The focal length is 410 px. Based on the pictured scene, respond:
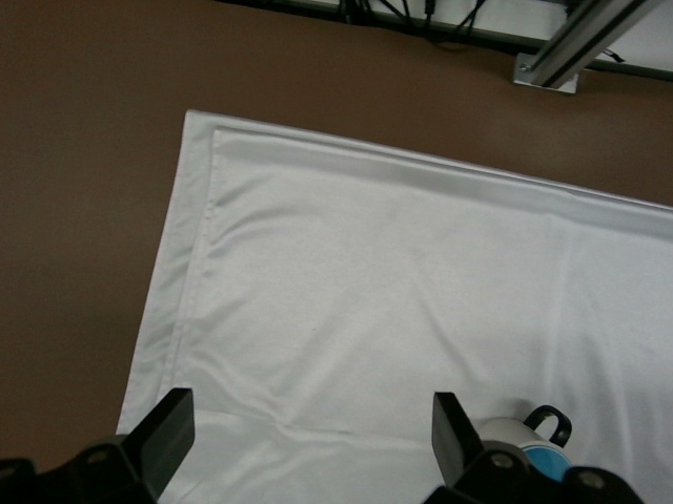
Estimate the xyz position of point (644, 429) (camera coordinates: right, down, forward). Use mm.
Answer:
(374, 214, 498)

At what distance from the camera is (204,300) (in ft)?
1.665

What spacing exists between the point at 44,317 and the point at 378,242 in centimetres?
43.1

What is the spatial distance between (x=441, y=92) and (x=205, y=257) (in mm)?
367

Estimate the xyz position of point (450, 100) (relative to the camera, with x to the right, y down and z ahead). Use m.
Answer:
(0.143, -0.202, 0.522)

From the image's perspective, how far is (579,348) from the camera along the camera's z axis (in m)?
0.504

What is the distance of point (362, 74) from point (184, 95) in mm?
232

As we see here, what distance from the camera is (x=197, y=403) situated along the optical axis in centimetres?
50.0

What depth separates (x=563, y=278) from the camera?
50.8 cm

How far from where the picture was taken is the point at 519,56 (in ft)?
1.703

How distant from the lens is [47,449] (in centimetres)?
50.0

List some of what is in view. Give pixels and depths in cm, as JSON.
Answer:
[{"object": "cup", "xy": [549, 460], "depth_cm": 40.0}, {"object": "mug", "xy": [503, 432], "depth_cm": 45.8}]

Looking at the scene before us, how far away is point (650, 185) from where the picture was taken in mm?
514

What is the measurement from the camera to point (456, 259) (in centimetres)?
51.0

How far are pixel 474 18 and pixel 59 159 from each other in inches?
22.37
